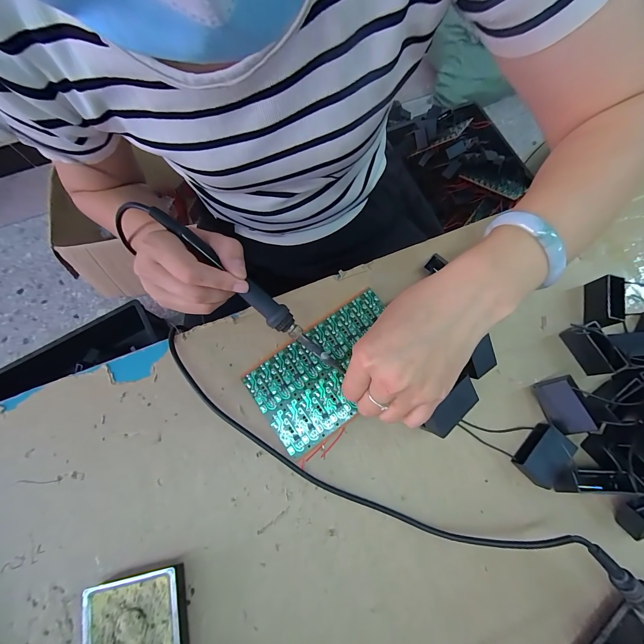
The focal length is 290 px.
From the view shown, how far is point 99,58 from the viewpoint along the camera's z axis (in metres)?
0.191

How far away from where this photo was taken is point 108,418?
0.914 ft

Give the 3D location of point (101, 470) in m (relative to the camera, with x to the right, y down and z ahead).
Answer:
(-0.201, 0.135, 0.268)

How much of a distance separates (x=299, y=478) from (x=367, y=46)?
344 millimetres

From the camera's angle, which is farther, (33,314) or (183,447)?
(33,314)

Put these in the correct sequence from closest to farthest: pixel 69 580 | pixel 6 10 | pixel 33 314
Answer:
pixel 6 10
pixel 69 580
pixel 33 314

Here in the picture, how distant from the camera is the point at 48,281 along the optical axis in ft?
3.653

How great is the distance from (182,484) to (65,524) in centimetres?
10.2

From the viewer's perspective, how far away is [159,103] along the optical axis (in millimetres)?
217

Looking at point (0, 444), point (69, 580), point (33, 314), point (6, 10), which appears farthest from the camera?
point (33, 314)

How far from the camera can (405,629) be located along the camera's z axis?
0.235 m

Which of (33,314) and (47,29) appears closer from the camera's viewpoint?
(47,29)

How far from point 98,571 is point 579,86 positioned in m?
0.544

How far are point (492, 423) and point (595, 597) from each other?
0.154m

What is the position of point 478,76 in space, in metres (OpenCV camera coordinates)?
(0.637, -0.997, 1.195)

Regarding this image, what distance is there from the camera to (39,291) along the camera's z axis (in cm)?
110.6

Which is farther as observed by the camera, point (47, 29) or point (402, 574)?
point (402, 574)

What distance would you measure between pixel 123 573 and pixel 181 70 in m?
0.380

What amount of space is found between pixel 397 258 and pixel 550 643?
35.8cm

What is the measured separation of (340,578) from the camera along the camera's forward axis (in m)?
0.247

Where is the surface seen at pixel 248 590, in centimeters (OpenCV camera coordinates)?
(-6.1, 22.3, 24.4)

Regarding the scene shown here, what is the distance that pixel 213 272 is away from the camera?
0.751 feet

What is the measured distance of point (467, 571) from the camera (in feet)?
0.824
